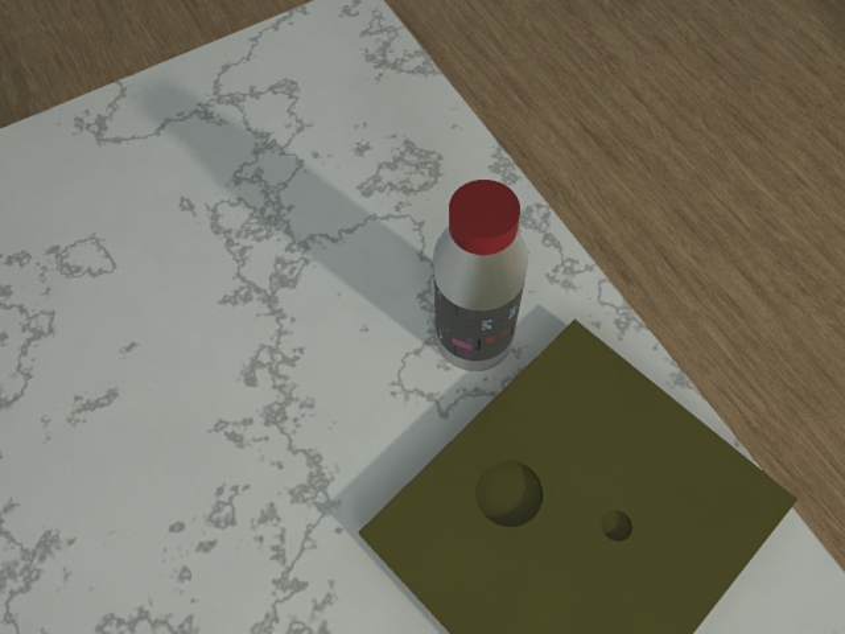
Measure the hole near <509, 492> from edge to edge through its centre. ~3 cm.
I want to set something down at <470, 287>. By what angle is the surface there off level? ~70°.
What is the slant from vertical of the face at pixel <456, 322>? ~0°.
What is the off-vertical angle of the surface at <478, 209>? ~90°.
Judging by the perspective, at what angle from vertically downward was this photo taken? ~27°.
